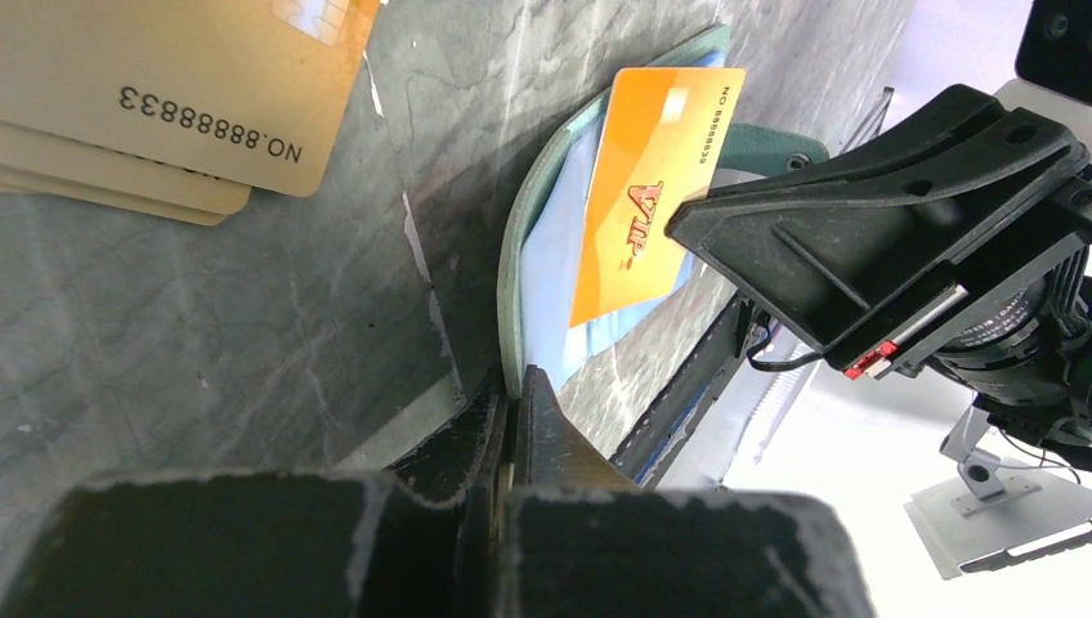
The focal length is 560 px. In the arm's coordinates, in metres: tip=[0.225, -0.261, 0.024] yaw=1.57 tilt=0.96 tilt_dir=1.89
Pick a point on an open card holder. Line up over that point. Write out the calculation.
Open card holder: at (542, 219)
Where the gripper would land: (475, 353)
Gap right in the picture ≈ 0.019 m
Gap up in the picture ≈ 0.038 m
Picture right, in the arm's axes = (cos(yaw), sin(yaw)) = (cos(1.57), sin(1.57)) = (0.001, 1.000)
Picture up, in the arm's axes = (-sin(yaw), cos(yaw)) = (-1.000, 0.001)
Move = gap right × picture right + gap up × picture up = 0.019 × (0.001, 1.000) + 0.038 × (-1.000, 0.001) = (-0.038, 0.019) m
Goal = tip + move = (0.225, -0.261) + (-0.038, 0.019) = (0.187, -0.242) m
Length of the move = √((-0.038)² + 0.019²) = 0.042 m
Lined up already (within 0.02 m)? 0.042 ≥ 0.02, so no
